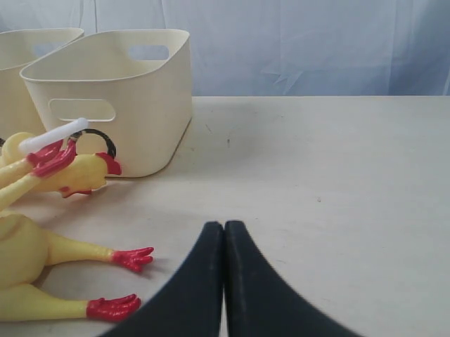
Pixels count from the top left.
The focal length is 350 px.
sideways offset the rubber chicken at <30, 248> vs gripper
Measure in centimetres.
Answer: 16.8 cm to the left to line up with the rubber chicken at <30, 248>.
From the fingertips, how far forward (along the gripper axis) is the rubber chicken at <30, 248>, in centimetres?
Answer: Roughly 16.0 cm.
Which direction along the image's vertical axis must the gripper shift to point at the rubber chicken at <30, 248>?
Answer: Down in the wrist-cam view.
